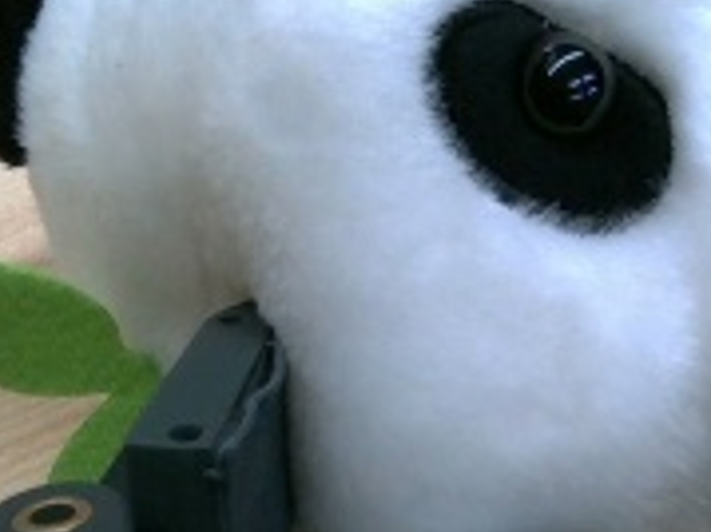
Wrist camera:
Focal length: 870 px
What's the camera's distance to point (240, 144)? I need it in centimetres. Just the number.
9.9

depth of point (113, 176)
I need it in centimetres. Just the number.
11.9

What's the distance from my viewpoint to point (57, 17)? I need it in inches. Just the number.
4.7

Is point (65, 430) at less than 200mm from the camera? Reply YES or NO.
YES

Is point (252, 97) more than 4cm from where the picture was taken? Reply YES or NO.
YES

